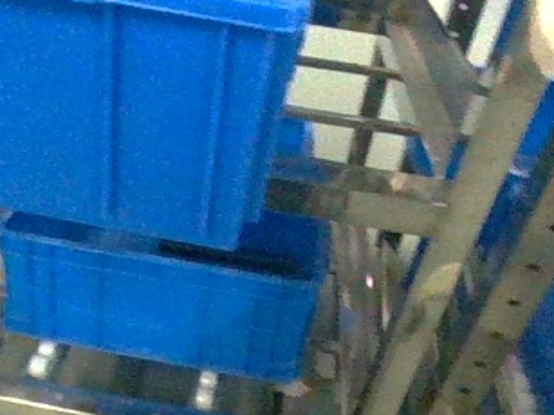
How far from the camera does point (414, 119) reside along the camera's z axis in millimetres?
866

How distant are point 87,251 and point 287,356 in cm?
29.5

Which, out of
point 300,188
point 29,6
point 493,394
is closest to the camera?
point 29,6

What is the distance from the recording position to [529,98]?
57.2cm

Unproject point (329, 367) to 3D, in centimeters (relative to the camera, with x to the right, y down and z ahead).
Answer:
(9.9, 30.1, 134.7)

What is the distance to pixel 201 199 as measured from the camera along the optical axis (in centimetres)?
47.4

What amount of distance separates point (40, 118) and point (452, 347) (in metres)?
0.557

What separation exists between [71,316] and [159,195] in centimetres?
53.5

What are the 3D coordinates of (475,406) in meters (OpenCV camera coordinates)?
(0.233, 0.235, 0.848)

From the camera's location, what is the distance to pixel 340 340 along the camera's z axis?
43.40 inches

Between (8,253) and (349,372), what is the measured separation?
50.1cm

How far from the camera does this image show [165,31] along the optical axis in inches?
16.28

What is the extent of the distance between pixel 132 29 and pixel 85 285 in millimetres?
570

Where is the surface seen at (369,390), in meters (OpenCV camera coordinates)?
(0.104, 0.208, 0.811)

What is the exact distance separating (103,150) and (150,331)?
535 mm

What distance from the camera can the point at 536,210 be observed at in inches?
26.38

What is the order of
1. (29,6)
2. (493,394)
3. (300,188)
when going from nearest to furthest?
1. (29,6)
2. (300,188)
3. (493,394)

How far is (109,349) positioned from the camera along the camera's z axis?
0.968 meters

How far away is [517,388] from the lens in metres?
0.948

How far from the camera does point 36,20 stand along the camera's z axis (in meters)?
0.416

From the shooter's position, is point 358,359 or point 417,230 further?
point 358,359

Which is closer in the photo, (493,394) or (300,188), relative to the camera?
(300,188)
